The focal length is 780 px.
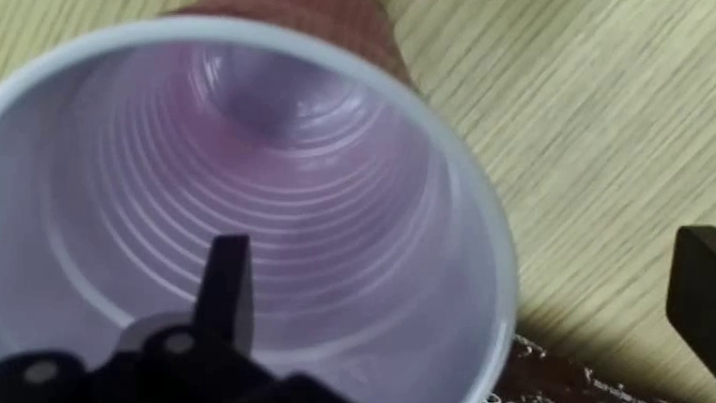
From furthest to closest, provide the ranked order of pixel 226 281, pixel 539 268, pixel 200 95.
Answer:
pixel 539 268 > pixel 200 95 > pixel 226 281

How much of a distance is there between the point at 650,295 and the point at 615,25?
94mm

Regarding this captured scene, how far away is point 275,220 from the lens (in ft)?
0.71

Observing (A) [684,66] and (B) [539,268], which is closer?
(A) [684,66]

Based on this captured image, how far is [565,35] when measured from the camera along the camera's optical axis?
22.1 cm

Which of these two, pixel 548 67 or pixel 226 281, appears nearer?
pixel 226 281

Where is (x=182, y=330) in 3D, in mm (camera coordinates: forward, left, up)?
(113, 26, -19)

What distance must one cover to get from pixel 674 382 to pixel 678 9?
0.13 m

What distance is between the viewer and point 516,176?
243mm

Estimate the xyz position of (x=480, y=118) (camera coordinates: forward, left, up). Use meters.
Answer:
(0.234, -0.036, 0.025)

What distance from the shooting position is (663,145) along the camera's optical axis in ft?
0.78

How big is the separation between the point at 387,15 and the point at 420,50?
0.047 feet

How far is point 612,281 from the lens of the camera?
0.26 metres

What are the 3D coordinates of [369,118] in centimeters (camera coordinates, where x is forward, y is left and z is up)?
(22.5, -0.3, 2.4)

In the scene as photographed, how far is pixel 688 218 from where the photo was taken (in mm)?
249

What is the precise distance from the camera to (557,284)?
0.26 meters

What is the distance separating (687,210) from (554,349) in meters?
0.07

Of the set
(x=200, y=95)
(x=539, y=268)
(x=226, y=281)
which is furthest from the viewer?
(x=539, y=268)

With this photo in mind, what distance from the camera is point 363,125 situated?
0.738ft

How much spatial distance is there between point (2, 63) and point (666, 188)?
0.21 m

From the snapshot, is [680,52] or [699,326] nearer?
[699,326]

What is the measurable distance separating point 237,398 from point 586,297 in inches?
7.46

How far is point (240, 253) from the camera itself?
0.14 meters
